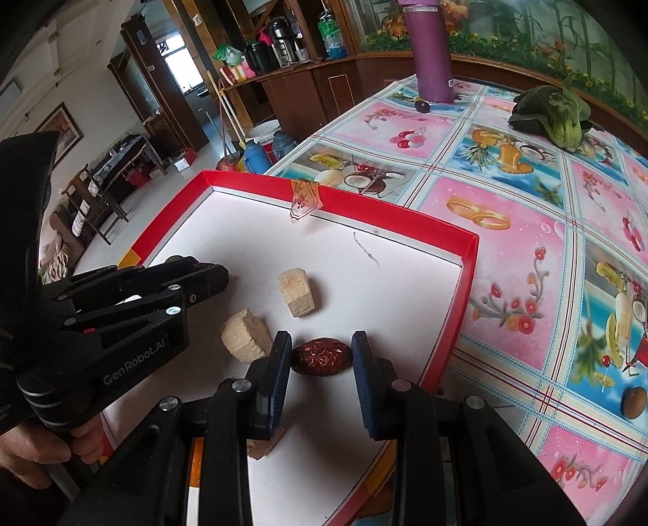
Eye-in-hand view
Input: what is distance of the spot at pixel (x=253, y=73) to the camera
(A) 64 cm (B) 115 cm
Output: (B)
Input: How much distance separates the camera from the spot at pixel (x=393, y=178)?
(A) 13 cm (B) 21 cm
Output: (B)
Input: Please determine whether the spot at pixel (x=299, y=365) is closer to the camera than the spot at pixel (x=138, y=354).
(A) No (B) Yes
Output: (A)
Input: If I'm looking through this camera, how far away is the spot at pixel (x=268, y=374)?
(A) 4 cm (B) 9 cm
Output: (B)
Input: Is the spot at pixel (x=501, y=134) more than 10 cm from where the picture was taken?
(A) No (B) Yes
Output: (B)
